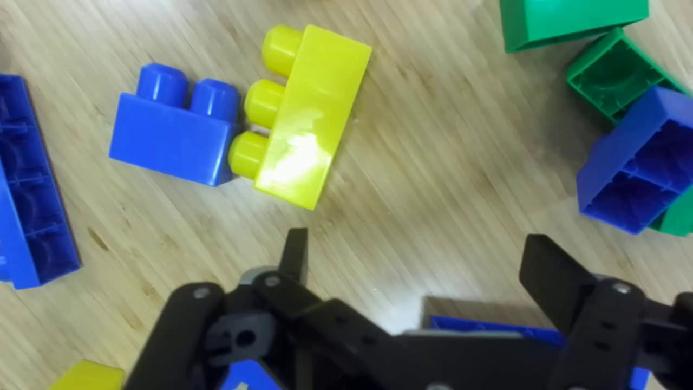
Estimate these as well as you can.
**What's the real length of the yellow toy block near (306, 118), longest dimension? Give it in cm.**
9.5

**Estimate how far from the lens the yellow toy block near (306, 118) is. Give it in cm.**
22.2

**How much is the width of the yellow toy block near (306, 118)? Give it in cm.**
5.9

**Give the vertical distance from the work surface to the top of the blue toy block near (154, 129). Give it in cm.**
3.2

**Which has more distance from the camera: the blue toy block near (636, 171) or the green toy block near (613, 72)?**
green toy block

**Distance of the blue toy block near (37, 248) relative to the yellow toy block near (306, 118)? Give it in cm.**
18.4

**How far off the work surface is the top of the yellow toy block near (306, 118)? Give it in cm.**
2.9

